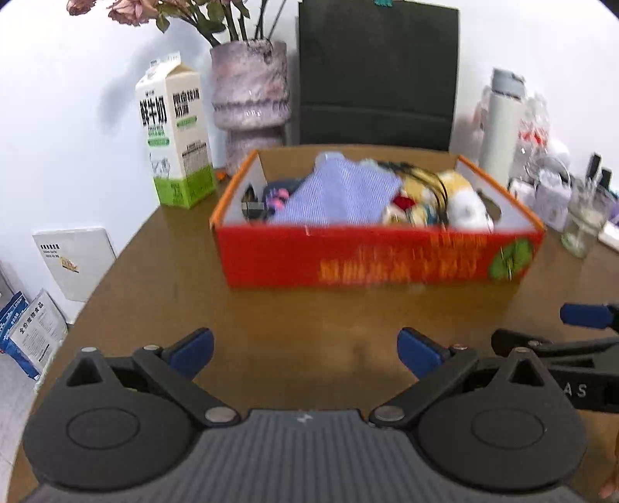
(1) Where along the depth axis is the red-orange cardboard box @ [379, 255], counting from the camera?
Solution: 9.4 in
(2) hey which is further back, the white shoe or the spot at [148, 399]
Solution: Not in the image
(3) Find the milk carton. Give the pixel, then the depth in inches.
Solution: [176, 132], 13.1 in
(4) At which pixel can you see a purple cloth, and how far away, in inches?
Solution: [341, 197], 11.8 in
